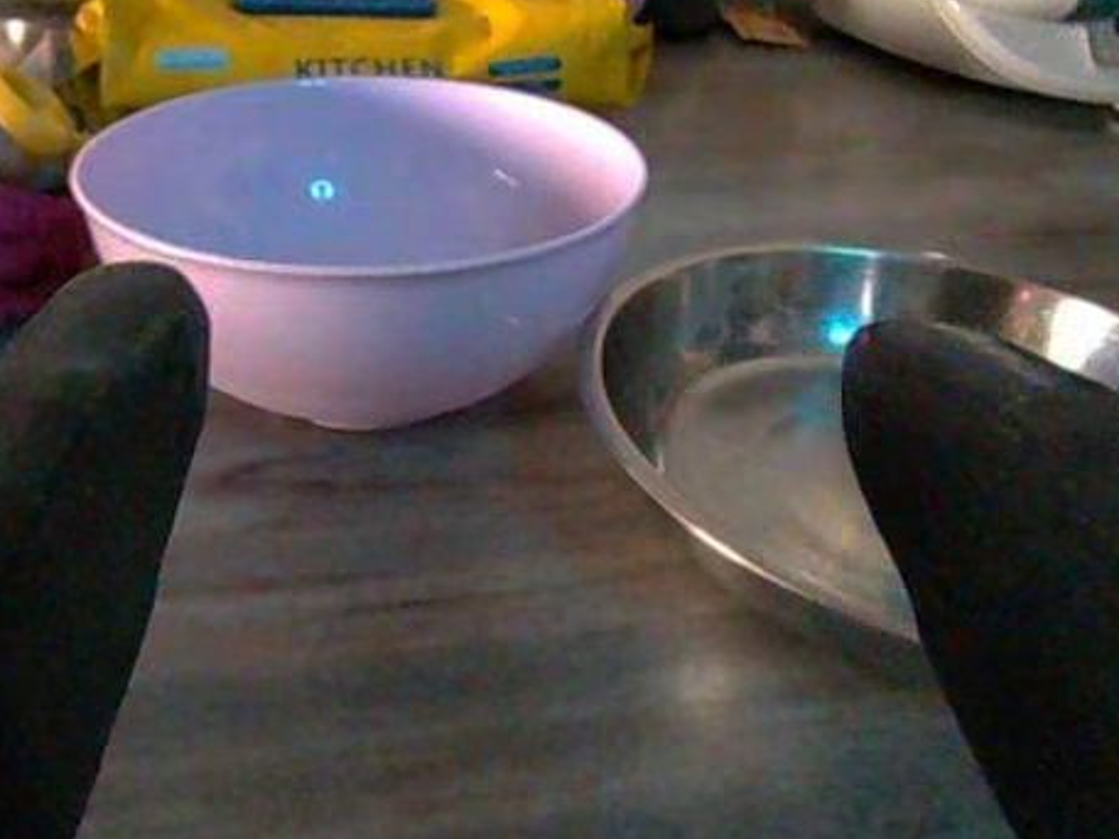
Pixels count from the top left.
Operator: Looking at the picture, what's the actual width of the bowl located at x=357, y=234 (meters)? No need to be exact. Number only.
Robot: 0.12
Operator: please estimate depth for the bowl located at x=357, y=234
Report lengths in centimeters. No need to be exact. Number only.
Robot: 30
